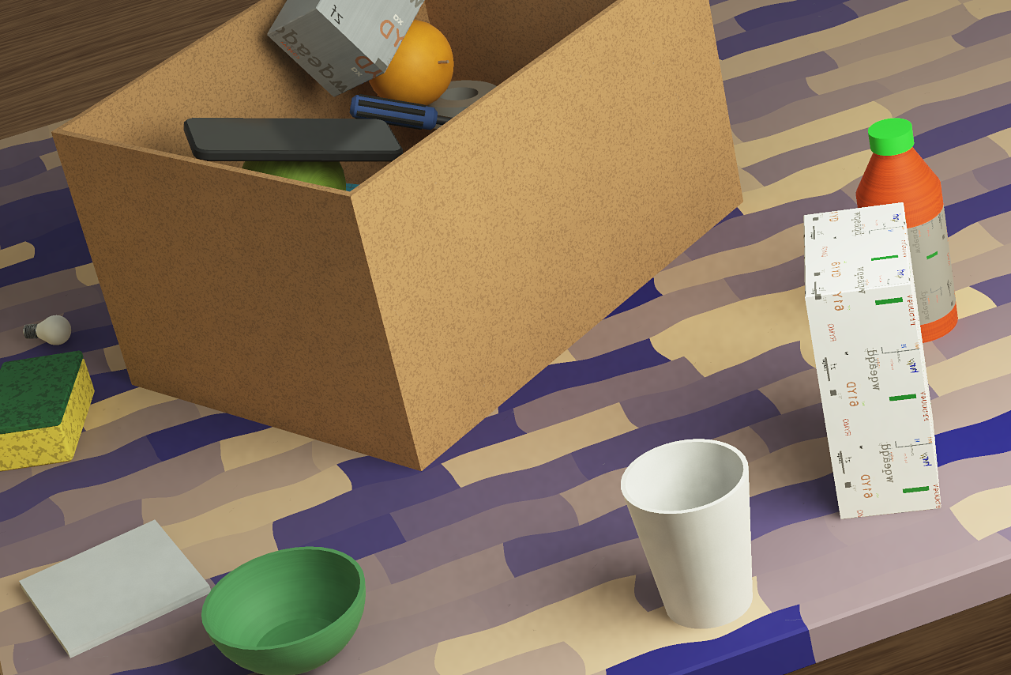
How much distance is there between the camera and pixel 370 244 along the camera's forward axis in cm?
173.3

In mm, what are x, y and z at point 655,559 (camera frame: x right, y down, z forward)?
(91, 135, 1584)

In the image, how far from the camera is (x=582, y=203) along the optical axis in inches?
74.87

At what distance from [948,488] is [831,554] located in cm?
9.6

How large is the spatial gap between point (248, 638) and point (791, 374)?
1.419 feet

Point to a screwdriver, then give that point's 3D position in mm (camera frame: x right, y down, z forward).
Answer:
[396, 112], at (-84, -174, 2012)

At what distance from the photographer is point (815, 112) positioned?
2.169m

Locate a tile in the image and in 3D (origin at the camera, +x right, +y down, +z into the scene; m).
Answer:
(114, 588), at (-0.264, 0.169, 1.759)

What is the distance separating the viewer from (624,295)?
6.441 ft

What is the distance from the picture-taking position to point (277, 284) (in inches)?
71.38

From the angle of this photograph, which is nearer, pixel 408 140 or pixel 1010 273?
pixel 1010 273

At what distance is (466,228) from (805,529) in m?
0.325

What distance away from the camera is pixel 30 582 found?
5.859ft

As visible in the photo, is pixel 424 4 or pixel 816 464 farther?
pixel 424 4

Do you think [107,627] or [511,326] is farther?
[511,326]

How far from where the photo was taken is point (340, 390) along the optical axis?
1.831 meters

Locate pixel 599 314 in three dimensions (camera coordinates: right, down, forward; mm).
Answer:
(70, -17, 1943)

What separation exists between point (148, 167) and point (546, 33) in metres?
0.404

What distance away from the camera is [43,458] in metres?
1.922
